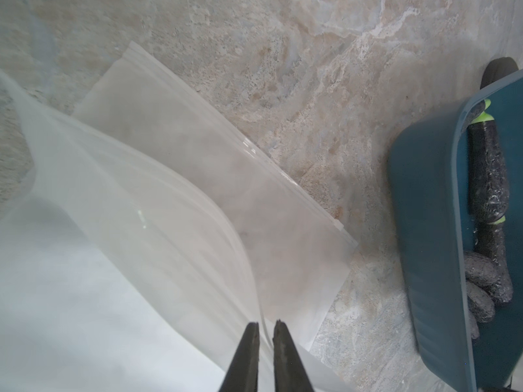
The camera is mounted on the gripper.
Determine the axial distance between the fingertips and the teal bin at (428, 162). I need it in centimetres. 12.5
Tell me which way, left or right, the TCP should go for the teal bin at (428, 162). right
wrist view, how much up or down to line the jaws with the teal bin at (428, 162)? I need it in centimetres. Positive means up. 3.3
